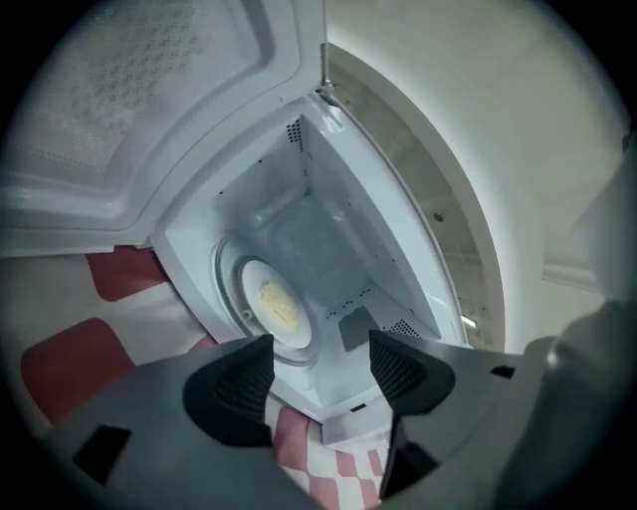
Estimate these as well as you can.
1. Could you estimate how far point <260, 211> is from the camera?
11.9 in
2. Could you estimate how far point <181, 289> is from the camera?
4.7 in
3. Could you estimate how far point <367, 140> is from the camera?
4.2 in
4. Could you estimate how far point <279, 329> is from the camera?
7.4 in
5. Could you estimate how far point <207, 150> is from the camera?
3.4 in
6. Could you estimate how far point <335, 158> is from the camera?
4.6 in
